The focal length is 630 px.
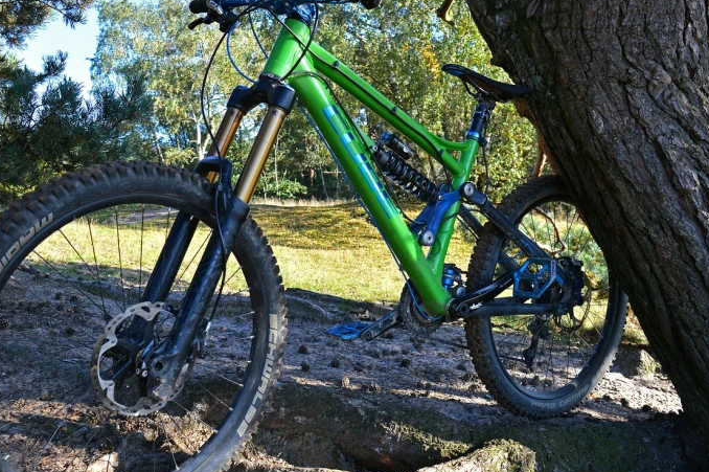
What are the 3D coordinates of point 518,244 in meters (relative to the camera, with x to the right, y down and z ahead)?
(0.76, 0.04, 2.97)

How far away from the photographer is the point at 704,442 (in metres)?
2.52

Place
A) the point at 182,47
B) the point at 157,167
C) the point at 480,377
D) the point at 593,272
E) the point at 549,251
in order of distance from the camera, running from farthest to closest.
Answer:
the point at 182,47 > the point at 593,272 > the point at 549,251 > the point at 480,377 > the point at 157,167

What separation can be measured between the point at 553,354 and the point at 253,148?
104 inches

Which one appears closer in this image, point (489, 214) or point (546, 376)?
point (489, 214)

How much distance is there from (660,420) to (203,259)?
205 centimetres

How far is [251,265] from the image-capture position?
2.17 meters

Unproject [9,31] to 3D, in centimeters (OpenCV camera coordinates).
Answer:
(-261, -155, 471)

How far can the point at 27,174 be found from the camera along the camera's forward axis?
4.30 meters

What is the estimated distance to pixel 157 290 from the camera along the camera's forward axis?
1.97 meters

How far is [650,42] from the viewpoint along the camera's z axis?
7.54 ft

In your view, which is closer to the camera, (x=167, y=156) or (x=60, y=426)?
(x=60, y=426)

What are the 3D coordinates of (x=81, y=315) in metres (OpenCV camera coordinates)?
(-1.65, 0.48, 3.75)

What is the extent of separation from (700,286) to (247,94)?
1742 millimetres

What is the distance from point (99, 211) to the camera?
2.01m

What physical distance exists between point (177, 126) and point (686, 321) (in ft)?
114

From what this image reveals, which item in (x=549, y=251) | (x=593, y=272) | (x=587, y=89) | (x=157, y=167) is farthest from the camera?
(x=593, y=272)

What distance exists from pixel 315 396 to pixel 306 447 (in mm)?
203

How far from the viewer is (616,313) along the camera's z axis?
321cm

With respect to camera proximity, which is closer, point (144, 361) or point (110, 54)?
point (144, 361)

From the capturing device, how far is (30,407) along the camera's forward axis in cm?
239

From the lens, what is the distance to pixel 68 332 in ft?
10.9

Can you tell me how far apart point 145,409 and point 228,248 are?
21.9 inches
